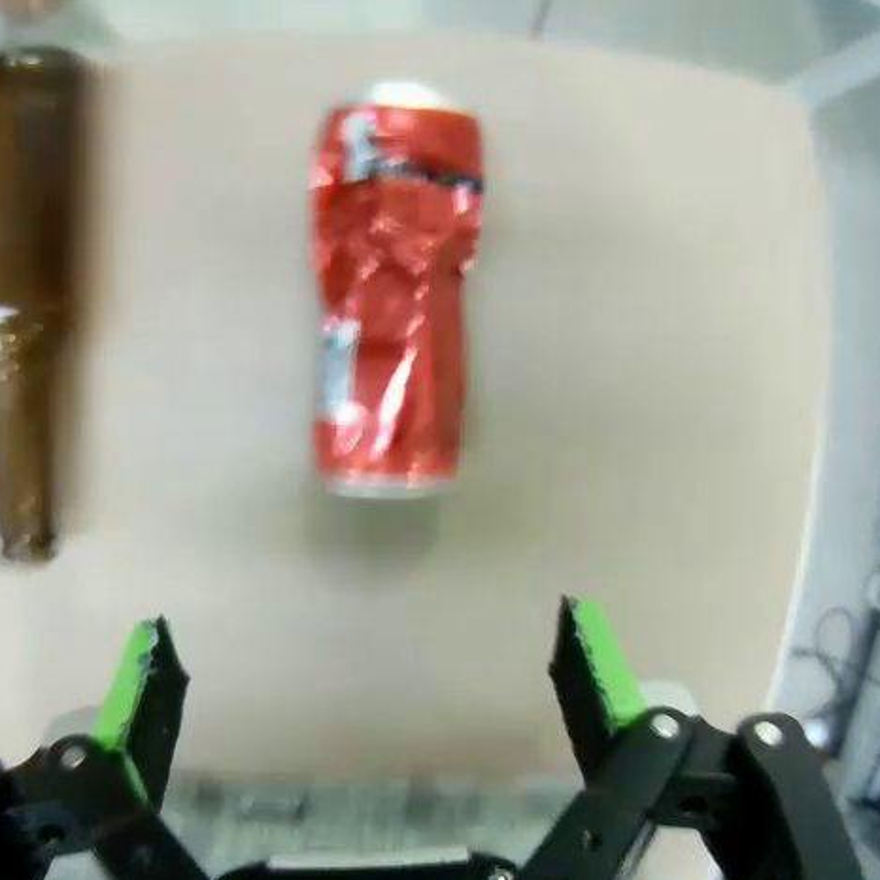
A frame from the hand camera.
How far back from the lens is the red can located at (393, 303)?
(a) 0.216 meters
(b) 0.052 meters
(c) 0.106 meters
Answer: a
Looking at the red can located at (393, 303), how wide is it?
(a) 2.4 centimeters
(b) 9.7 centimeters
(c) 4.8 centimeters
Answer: c
